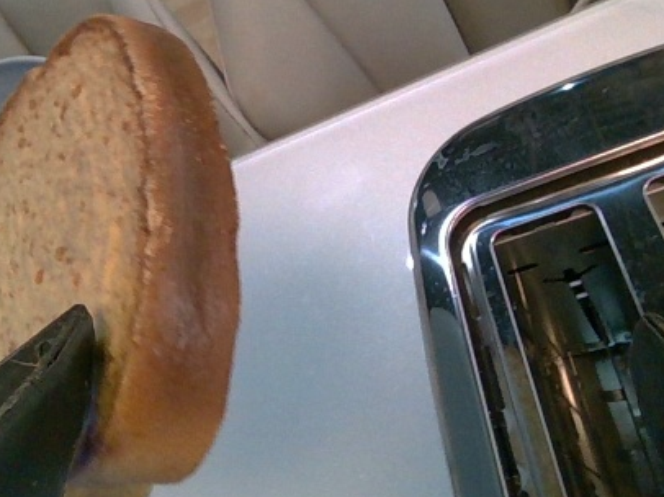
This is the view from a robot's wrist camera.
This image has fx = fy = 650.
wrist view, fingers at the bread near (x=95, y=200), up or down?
Up.
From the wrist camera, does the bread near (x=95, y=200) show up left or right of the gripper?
Left.
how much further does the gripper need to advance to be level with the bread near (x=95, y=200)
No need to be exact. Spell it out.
Two centimetres.
